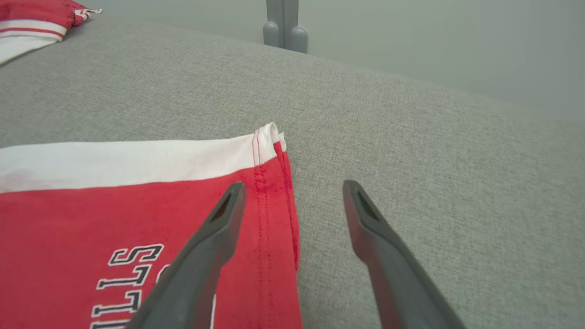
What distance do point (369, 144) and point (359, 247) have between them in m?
0.12

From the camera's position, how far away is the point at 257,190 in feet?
0.51

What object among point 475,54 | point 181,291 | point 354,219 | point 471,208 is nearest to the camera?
point 181,291

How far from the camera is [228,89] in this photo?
225 millimetres

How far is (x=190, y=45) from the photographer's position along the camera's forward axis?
0.889 feet

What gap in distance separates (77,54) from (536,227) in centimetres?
43.6

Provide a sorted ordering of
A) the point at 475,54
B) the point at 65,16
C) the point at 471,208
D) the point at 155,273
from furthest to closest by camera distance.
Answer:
1. the point at 475,54
2. the point at 65,16
3. the point at 471,208
4. the point at 155,273

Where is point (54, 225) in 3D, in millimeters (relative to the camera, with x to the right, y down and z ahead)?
(-140, 36, 136)

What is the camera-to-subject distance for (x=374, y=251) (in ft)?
0.25

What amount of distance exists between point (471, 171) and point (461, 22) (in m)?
0.39

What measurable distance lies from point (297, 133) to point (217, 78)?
0.337 ft

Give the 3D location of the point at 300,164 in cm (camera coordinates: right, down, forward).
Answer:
(0.6, 0.0, 17.8)

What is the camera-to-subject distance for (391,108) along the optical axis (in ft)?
0.73

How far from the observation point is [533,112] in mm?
236

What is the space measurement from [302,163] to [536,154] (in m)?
0.19

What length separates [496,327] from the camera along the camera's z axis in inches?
5.00

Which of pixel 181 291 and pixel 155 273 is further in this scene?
pixel 155 273

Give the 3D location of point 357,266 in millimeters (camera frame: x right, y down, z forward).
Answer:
(37, 58, 140)

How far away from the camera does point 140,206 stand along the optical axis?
14.9 centimetres

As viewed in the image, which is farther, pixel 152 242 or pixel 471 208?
pixel 471 208

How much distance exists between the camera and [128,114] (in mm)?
200

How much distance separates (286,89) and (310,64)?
5.3 centimetres

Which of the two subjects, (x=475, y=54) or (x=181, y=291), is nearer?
(x=181, y=291)
